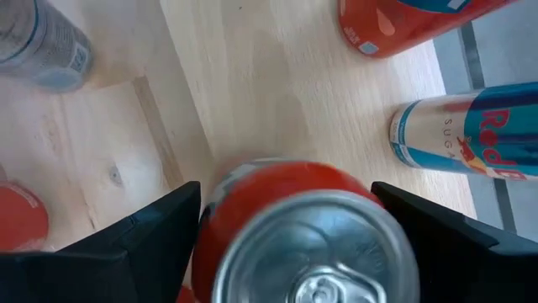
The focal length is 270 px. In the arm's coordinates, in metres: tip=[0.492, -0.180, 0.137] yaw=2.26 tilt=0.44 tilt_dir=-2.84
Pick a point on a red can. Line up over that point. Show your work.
Red can: pixel (303, 241)
Going straight down, the gripper lands at: (293, 194)
Error right in the image: about -0.009 m, ignoring height (the point only appears right of the landing spot because of the viewpoint)
Error up in the image: about -0.006 m
Image right, in the arm's axes = (cos(yaw), sin(yaw)) = (cos(2.26), sin(2.26)) = (-0.636, 0.772)
Image up, in the arm's axes = (-sin(yaw), cos(yaw)) = (-0.772, -0.636)
Move = error right * image right + error up * image up = -0.009 * (-0.636, 0.772) + (-0.006) * (-0.772, -0.636) = (0.010, -0.003) m
Goal = tip + move = (0.492, -0.180) + (0.010, -0.003) = (0.502, -0.183) m
Length of the move = sqrt(0.010^2 + (-0.003)^2) = 0.010 m
Lined up to begin with (within 0.02 m)? 0.010 < 0.02, so yes
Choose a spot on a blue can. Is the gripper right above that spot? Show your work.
Blue can: pixel (466, 134)
Going straight down, the gripper lands at: (293, 194)
Error right in the image: about 0.104 m
Error up in the image: about 0.028 m
Image right, in the arm's axes = (cos(yaw), sin(yaw)) = (cos(2.26), sin(2.26)) = (-0.636, 0.772)
Image up, in the arm's axes = (-sin(yaw), cos(yaw)) = (-0.772, -0.636)
Move = error right * image right + error up * image up = 0.104 * (-0.636, 0.772) + 0.028 * (-0.772, -0.636) = (-0.088, 0.062) m
Goal = tip + move = (0.492, -0.180) + (-0.088, 0.062) = (0.404, -0.118) m
Length of the move = sqrt((-0.088)^2 + 0.062^2) = 0.108 m
Lined up (within 0.02 m)? 0.108 >= 0.02, so no
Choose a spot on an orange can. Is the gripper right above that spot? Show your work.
Orange can: pixel (385, 25)
Going straight down, the gripper lands at: (293, 194)
Error right in the image: about 0.067 m
Error up in the image: about 0.094 m
Image right, in the arm's axes = (cos(yaw), sin(yaw)) = (cos(2.26), sin(2.26)) = (-0.636, 0.772)
Image up, in the arm's axes = (-sin(yaw), cos(yaw)) = (-0.772, -0.636)
Move = error right * image right + error up * image up = 0.067 * (-0.636, 0.772) + 0.094 * (-0.772, -0.636) = (-0.115, -0.008) m
Goal = tip + move = (0.492, -0.180) + (-0.115, -0.008) = (0.377, -0.188) m
Length of the move = sqrt((-0.115)^2 + (-0.008)^2) = 0.115 m
Lined up (within 0.02 m)? 0.115 >= 0.02, so no
